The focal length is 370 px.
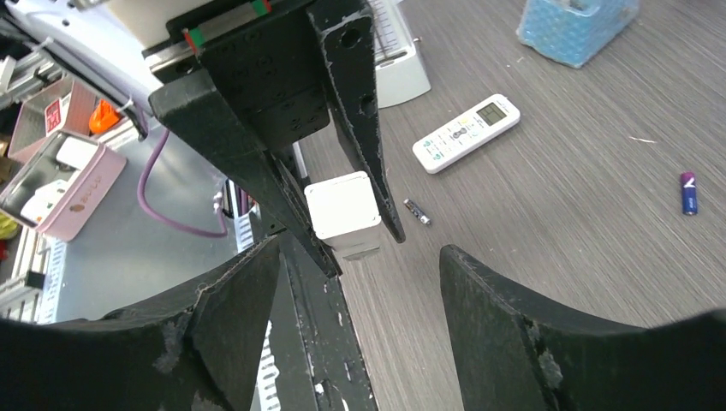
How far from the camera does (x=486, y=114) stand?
45.5cm

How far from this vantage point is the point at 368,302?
423 mm

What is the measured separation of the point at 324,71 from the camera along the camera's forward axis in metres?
0.144

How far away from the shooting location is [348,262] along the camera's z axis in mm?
454

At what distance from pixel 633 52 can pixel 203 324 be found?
0.560 metres

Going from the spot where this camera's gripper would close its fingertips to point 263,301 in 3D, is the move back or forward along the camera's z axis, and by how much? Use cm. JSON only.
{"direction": "back", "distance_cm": 2.3}

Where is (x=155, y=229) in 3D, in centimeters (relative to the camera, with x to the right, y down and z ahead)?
(-33.7, 3.7, 59.2)

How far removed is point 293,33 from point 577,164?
383 millimetres

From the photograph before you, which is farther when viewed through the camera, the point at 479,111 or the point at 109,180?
the point at 109,180

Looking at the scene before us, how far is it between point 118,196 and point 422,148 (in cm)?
55.6

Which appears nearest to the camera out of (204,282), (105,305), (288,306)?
(204,282)

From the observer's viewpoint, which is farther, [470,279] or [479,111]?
[479,111]

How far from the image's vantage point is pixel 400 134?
0.514m

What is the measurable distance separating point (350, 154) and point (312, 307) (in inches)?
11.82

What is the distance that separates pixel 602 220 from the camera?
14.84 inches

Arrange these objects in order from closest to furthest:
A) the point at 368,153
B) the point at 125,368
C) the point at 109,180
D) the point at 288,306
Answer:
1. the point at 125,368
2. the point at 368,153
3. the point at 288,306
4. the point at 109,180

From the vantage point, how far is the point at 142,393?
2.41 inches

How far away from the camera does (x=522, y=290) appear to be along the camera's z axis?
9.3 cm

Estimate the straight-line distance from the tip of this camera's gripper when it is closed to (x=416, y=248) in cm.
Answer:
29.2

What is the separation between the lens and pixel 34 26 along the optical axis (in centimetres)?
35.2

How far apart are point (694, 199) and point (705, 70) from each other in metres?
0.168

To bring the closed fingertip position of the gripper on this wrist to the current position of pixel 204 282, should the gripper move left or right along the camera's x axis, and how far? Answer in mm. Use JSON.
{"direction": "left", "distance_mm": 39}

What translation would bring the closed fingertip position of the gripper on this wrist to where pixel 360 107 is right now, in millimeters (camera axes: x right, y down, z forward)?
(1, -58, 6)

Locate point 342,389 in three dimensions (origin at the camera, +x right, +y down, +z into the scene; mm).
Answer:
(-24, 193, 389)

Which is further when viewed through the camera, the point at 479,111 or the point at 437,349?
the point at 479,111

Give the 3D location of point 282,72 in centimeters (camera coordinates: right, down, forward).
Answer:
(-3.4, -5.5, 15.1)

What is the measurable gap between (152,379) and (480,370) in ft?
0.245
